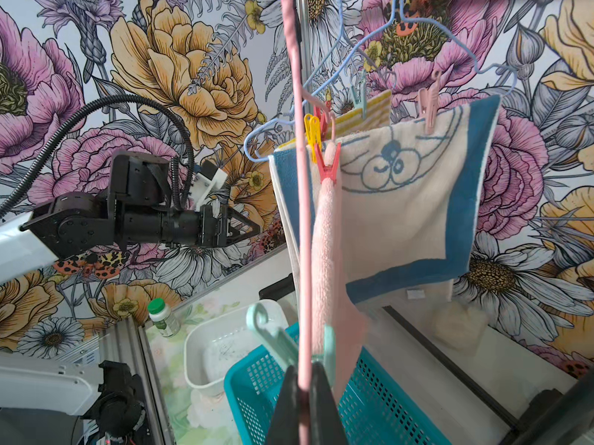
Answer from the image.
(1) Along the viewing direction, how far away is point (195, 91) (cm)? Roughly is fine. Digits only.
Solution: 65
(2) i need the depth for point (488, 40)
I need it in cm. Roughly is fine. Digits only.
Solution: 44
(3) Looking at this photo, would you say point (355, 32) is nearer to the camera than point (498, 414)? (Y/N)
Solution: N
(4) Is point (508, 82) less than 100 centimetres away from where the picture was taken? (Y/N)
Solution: Y
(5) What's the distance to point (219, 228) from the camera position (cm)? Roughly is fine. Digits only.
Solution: 41
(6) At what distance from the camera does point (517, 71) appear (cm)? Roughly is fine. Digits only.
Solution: 43
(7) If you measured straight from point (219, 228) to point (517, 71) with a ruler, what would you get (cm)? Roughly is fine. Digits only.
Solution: 56
